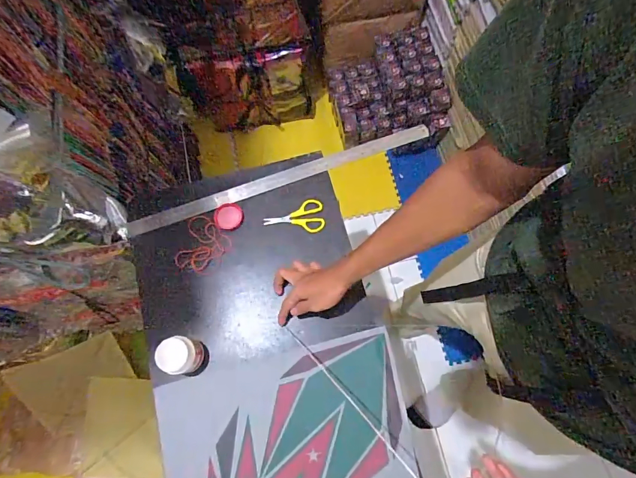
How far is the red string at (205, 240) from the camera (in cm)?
73.5
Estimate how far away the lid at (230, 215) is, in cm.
74.4
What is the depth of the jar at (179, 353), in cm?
63.5
